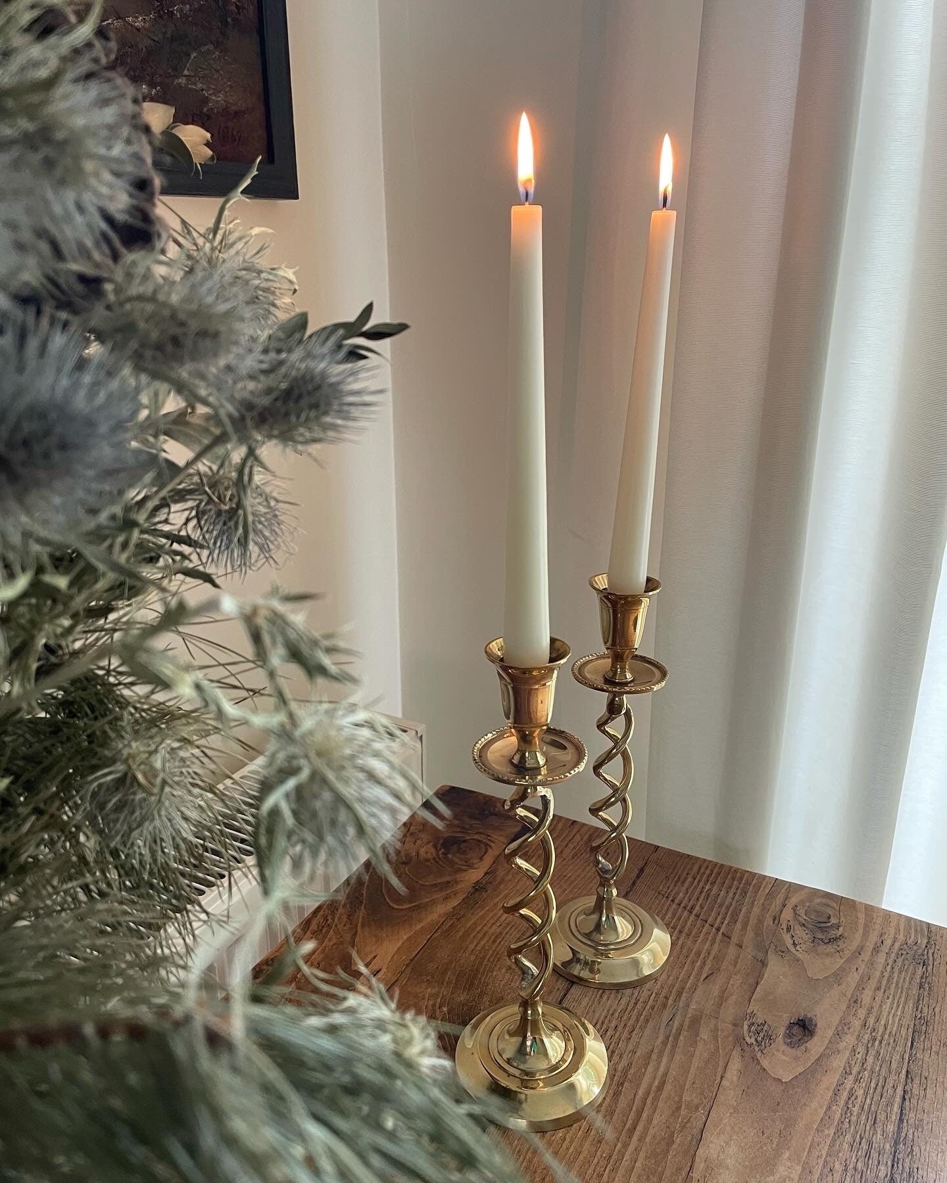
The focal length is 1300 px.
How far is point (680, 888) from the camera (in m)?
0.87
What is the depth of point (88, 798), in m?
0.44
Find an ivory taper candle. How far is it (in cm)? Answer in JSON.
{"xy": [527, 434], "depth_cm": 59.6}
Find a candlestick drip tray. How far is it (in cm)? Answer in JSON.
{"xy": [637, 668], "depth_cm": 77.7}
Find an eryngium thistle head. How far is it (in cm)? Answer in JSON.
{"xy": [194, 301], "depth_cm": 39.7}
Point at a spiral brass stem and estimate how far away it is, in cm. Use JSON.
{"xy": [536, 887], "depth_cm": 65.9}
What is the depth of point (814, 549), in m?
1.03
